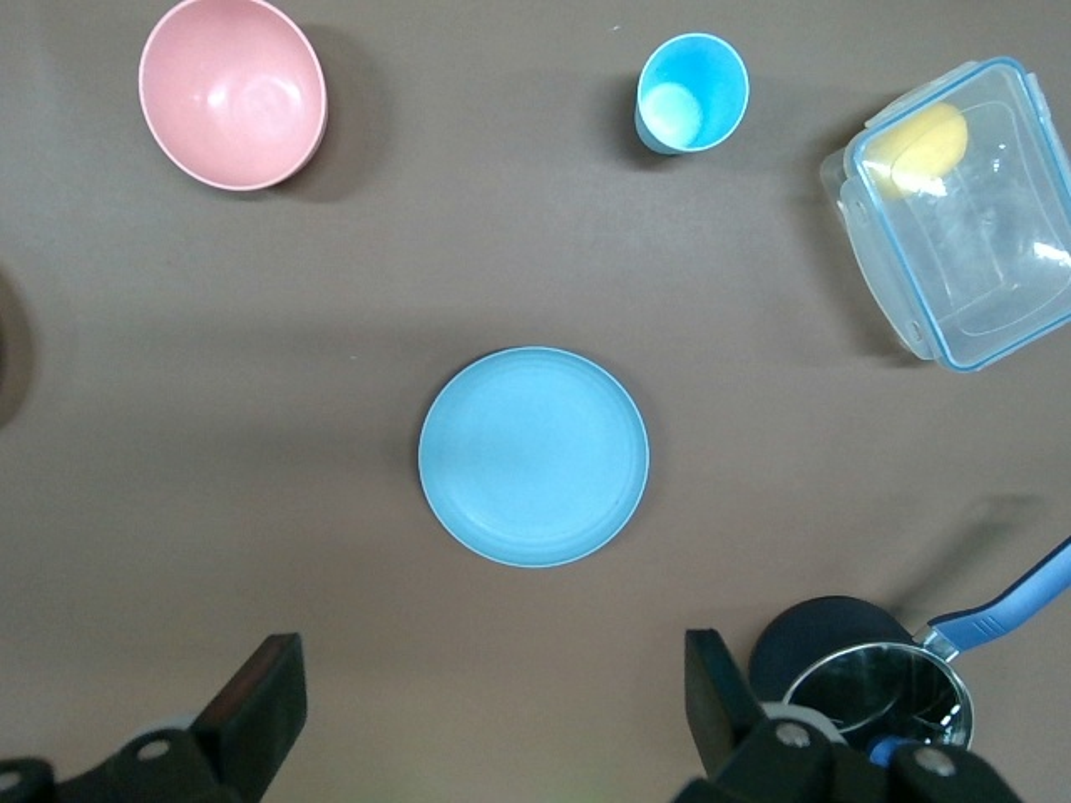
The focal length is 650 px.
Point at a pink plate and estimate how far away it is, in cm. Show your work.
Location: (231, 87)
Opposite edges: (141, 95), (325, 95)
Size in pixels = 325 - 141 = 184 px
True size: about 13.1 cm
Distance = focal length * true size / size in pixels = 650 * 13.1 / 184 = 46.3 cm
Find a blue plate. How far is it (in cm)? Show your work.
Location: (532, 439)
Opposite edges: (419, 456), (648, 456)
Size in pixels = 648 - 419 = 229 px
True size: about 20.1 cm
Distance = focal length * true size / size in pixels = 650 * 20.1 / 229 = 57.1 cm
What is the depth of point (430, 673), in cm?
61.8
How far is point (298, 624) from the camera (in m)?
0.608
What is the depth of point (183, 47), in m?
0.482
